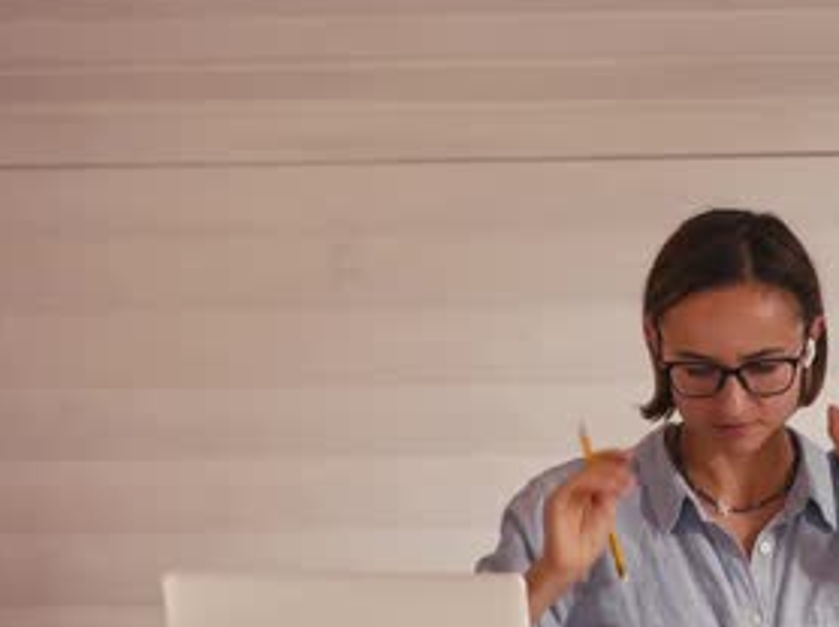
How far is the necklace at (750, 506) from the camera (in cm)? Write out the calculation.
Edge pixels: (673, 459), (800, 468)
Physical size: about 19.1 cm
Size in the image = sqrt((800 - 673)^2 + (468 - 459)^2) = 127 px
Focal length: about 2020 px
Distance = focal length * physical size / size in the image = 2020 * 19.1 / 127 = 303.8 cm
